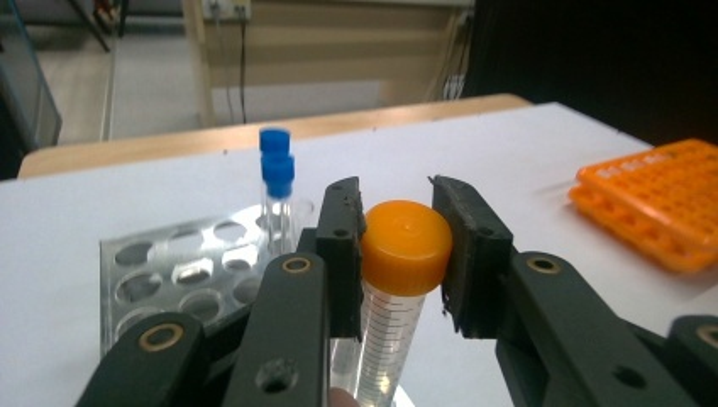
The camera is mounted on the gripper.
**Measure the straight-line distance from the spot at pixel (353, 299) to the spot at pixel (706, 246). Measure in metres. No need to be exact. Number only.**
0.35

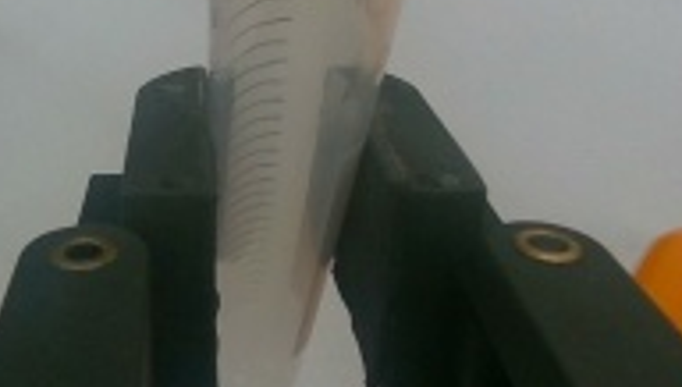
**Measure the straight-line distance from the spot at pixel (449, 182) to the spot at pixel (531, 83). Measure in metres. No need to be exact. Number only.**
0.21

